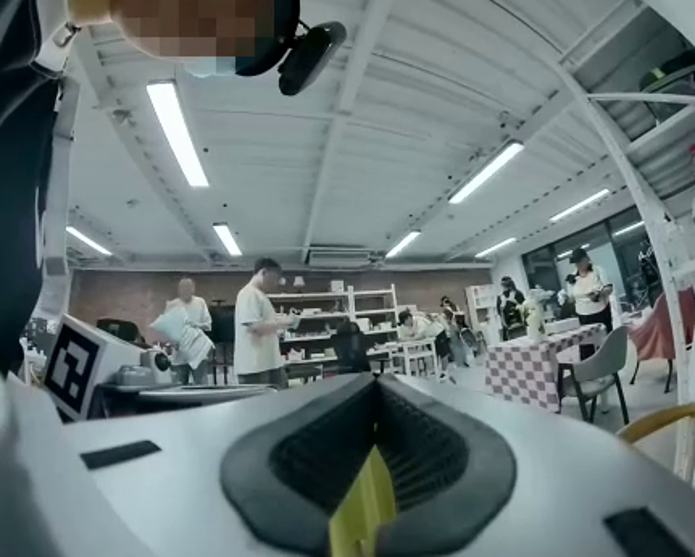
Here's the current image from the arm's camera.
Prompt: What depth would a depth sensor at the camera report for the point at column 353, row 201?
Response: 3.56 metres

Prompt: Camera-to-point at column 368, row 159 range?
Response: 2.65 metres

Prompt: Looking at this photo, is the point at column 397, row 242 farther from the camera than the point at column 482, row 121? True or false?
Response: true

